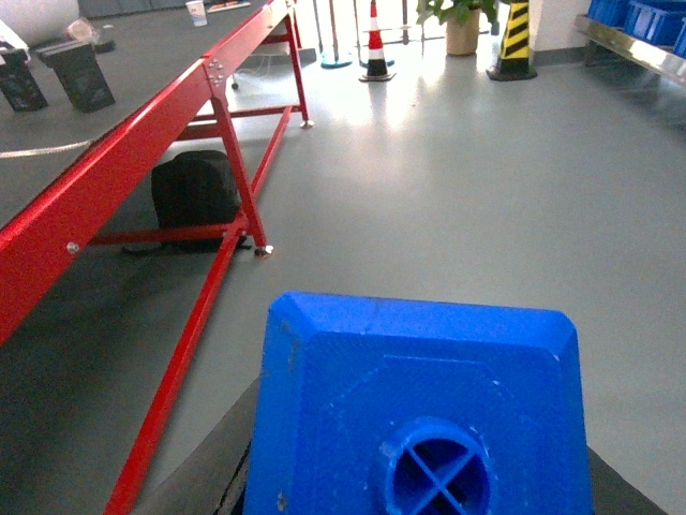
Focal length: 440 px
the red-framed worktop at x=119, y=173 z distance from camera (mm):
851
